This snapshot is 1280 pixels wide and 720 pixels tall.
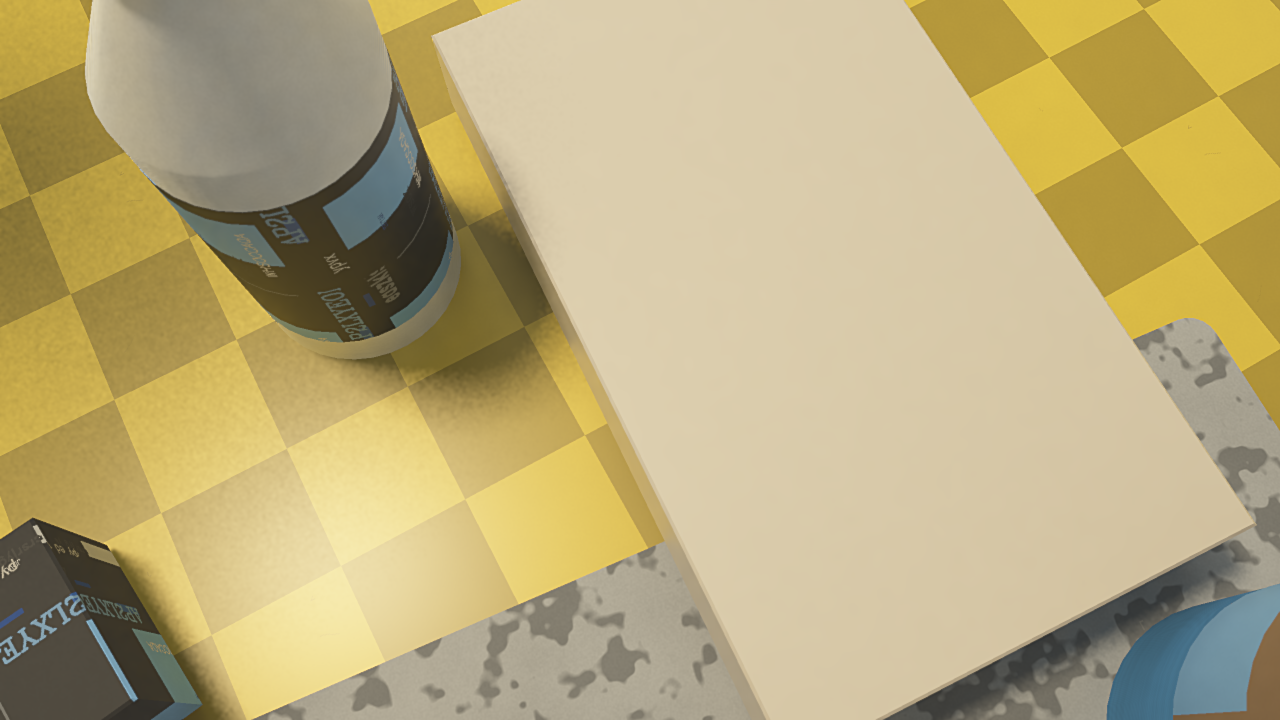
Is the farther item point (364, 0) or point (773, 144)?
point (773, 144)

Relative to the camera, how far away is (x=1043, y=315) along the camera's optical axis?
0.29 m

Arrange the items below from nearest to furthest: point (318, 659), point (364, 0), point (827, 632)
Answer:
point (364, 0) → point (827, 632) → point (318, 659)

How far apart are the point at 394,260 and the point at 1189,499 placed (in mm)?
213

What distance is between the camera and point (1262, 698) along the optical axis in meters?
0.22

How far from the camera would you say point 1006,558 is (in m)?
0.27

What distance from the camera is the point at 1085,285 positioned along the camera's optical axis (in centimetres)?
29.5

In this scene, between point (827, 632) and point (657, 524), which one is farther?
point (657, 524)

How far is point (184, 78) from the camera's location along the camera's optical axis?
21.1cm

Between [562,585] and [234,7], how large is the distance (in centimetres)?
17.3

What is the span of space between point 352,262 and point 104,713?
12.2cm

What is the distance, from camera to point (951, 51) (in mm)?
367

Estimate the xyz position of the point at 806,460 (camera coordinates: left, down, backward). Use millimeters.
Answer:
(-43, 26, -280)

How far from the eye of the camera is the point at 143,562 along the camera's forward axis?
313 millimetres

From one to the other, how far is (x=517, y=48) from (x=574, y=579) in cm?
15.5

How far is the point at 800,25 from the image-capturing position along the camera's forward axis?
1.063 ft

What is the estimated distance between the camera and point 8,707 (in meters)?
0.26

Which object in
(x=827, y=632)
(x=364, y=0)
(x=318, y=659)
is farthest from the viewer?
(x=318, y=659)

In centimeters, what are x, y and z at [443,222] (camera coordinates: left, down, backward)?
(5.6, -3.9, -31.4)

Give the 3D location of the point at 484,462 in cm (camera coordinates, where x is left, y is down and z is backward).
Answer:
(4.6, 3.0, -32.2)

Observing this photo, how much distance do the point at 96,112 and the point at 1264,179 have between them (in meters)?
0.34

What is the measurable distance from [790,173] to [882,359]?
6.0 cm
